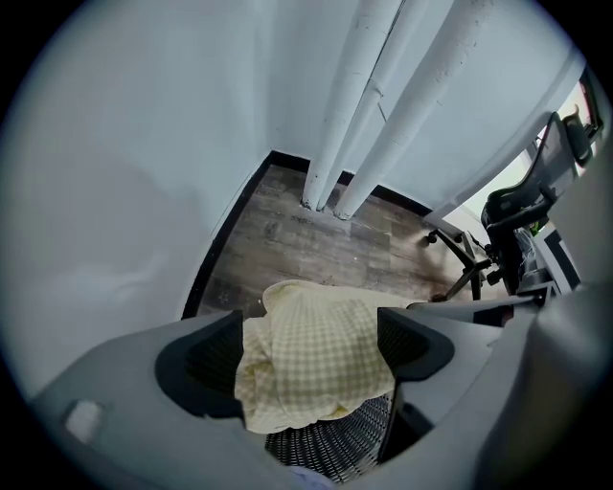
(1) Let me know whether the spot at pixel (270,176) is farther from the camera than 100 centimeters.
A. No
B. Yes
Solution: A
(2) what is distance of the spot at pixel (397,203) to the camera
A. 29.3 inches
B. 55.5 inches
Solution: A
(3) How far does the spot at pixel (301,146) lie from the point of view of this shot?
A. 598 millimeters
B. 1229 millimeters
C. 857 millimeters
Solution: A
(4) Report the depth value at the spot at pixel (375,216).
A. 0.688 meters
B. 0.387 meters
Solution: A
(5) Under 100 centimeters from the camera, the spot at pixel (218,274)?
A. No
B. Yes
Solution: B
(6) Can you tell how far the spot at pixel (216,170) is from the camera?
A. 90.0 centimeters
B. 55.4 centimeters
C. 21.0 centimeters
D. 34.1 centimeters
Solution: D
